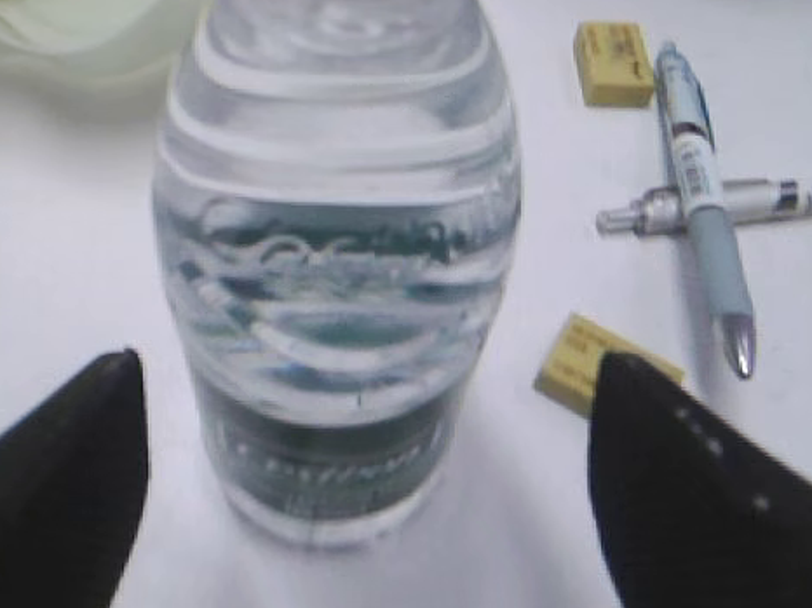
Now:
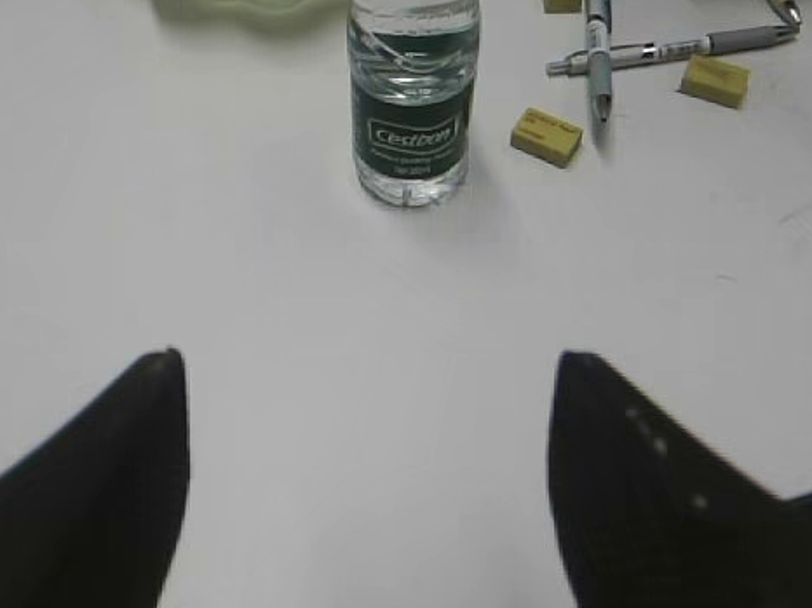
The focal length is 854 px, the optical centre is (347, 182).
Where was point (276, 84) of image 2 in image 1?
[80, 230]
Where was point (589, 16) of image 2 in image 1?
[675, 124]
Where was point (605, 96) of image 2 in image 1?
[740, 320]
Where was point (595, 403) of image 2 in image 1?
on the gripper
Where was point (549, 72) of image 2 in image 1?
[603, 227]
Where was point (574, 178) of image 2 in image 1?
hidden
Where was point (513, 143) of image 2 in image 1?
[541, 387]
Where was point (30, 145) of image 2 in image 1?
out of view
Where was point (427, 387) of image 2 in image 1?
out of view
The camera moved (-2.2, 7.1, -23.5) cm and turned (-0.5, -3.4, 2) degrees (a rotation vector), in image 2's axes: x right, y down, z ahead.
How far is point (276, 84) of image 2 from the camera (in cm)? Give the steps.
In image 1: (80, 230)
Lens distortion: small
Corrected for the turn = (80, 230) rotated by (0.5, 3.4, -2) degrees = (136, 230)
Parallax in y = 230 - 84 = 146 px
Pixels from centre = 230 - 182 = 48 px
Depth = (focal length * move down - pixels from centre * move ahead) / parallax = (854 * 7.1 - 48 * (-23.5)) / 146 = (6063.4 - (-1128)) / 146 = 7191.4 / 146 = 49.3 cm
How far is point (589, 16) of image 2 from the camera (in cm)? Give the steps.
In image 1: (675, 124)
Lens distortion: small
Corrected for the turn = (675, 124) rotated by (0.5, 3.4, -2) degrees = (732, 102)
Parallax in x = 732 - 589 = 143 px
Pixels from centre = 732 - 347 = 385 px
Depth = (focal length * move right - pixels from centre * move ahead) / parallax = (854 * (-2.2) - 385 * (-23.5)) / 143 = (-1878.8 - (-9047.5)) / 143 = 7168.7 / 143 = 50.1 cm
